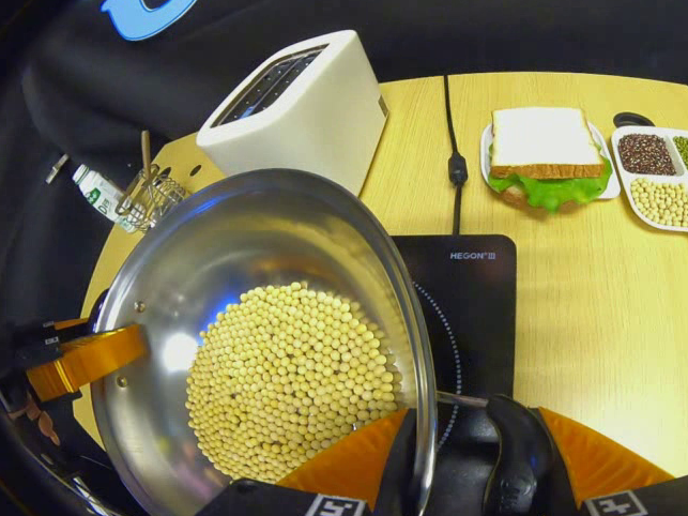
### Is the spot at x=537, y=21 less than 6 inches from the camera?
No

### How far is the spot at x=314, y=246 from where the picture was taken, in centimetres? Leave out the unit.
21.2

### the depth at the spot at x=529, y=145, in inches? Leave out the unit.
10.4

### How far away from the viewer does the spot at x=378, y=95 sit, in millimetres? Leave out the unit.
403

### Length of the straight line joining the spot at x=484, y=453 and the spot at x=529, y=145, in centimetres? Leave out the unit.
28.7

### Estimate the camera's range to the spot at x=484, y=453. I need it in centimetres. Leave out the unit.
16.5

